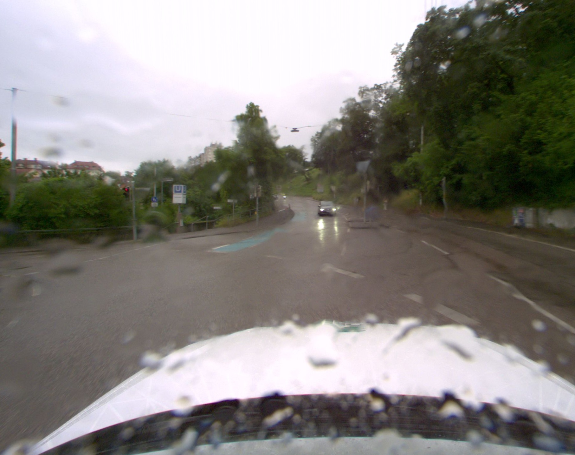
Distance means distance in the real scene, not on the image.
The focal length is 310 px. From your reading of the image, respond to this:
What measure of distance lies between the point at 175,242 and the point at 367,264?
1124 cm

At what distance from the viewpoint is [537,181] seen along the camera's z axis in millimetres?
13459

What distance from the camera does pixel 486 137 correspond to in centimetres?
1338

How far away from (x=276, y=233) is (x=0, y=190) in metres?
16.6

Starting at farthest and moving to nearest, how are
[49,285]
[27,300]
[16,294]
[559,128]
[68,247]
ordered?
1. [68,247]
2. [559,128]
3. [49,285]
4. [16,294]
5. [27,300]

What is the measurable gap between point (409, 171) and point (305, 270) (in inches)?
1037

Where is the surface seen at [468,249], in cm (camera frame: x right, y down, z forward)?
(597, 72, 933)

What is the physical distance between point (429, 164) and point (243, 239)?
1836 cm

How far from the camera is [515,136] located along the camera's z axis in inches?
533

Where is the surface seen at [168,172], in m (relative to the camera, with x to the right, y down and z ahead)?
(-25.82, -12.40, 73.22)

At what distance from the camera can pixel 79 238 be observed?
20624mm

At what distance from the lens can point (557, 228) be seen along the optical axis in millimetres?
12425

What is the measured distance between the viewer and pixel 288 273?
24.0ft

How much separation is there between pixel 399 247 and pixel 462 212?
642 inches

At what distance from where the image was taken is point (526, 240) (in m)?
10.6

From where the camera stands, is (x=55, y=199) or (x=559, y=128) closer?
(x=559, y=128)

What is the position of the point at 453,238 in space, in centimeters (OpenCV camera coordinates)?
(696, 49, 1196)

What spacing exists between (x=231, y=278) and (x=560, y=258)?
28.0ft

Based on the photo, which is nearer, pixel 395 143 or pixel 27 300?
pixel 27 300

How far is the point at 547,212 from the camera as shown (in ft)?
43.6

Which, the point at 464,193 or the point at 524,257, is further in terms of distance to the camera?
the point at 464,193

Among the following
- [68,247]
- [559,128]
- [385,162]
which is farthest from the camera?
[385,162]

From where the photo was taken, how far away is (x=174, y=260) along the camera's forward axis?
34.6 feet
